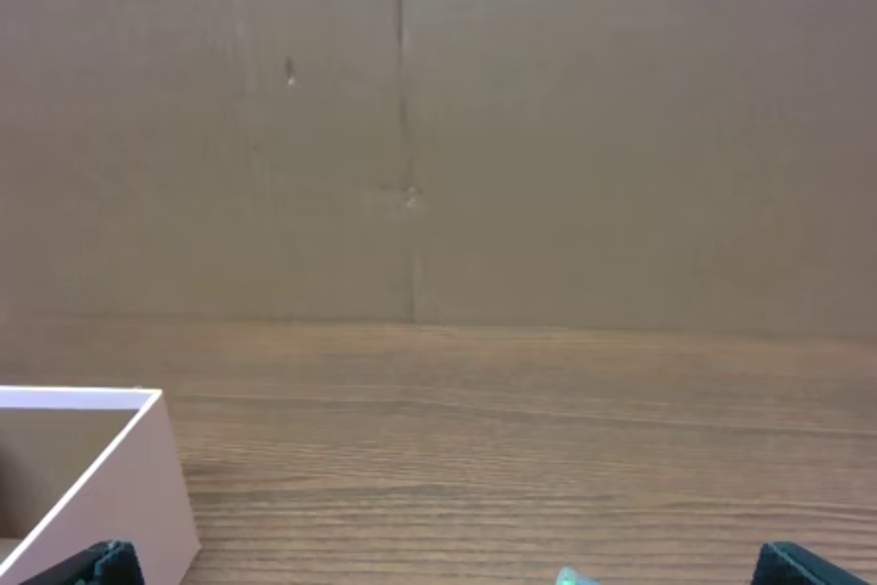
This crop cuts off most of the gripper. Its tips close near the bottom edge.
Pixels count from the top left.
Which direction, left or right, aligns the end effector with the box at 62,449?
Left

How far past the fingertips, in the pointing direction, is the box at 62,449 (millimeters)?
211 mm

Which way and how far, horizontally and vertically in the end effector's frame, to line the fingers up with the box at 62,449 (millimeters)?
200 mm left / 119 mm down

